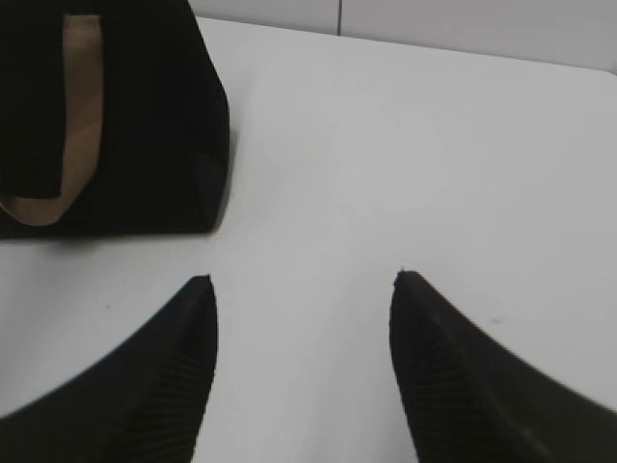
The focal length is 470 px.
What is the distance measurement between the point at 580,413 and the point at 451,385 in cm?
2.1

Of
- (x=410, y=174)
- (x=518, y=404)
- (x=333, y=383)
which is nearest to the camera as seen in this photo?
(x=518, y=404)

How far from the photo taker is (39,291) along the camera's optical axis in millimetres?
334

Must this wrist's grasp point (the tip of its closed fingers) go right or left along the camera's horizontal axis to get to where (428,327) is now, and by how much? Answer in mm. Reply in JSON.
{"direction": "right", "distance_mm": 24}

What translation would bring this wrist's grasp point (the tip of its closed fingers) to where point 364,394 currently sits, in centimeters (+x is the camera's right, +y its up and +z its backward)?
(3.3, -8.3, -16.3)

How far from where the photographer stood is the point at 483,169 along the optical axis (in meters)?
0.399

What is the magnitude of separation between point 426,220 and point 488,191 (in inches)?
2.40

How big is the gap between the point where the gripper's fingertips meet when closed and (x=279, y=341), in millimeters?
197

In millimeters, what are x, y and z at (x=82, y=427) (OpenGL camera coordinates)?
(-29, -27, -61)

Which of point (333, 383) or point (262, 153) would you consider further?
point (262, 153)

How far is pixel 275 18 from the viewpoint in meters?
0.579

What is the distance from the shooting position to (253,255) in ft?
1.144

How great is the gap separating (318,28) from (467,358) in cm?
55.1

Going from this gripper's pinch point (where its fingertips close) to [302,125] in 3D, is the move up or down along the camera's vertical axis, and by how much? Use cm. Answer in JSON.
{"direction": "up", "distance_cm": 10.6}

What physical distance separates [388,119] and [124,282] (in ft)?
0.868

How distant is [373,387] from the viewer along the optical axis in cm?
28.7

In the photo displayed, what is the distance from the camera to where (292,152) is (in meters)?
0.414

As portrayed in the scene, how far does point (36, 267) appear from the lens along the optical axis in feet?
1.133

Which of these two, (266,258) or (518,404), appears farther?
(266,258)

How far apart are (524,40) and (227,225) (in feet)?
1.221

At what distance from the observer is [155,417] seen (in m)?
0.074

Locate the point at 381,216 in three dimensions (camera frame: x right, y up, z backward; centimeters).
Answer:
(5.5, -0.2, -37.0)

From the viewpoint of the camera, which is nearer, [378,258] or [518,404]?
[518,404]

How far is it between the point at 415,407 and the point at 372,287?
0.751 ft

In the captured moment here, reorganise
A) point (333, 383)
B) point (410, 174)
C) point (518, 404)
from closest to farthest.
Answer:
point (518, 404) → point (333, 383) → point (410, 174)

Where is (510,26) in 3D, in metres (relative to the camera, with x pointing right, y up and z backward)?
(0.207, 0.194, -0.494)

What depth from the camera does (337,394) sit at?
28.6 centimetres
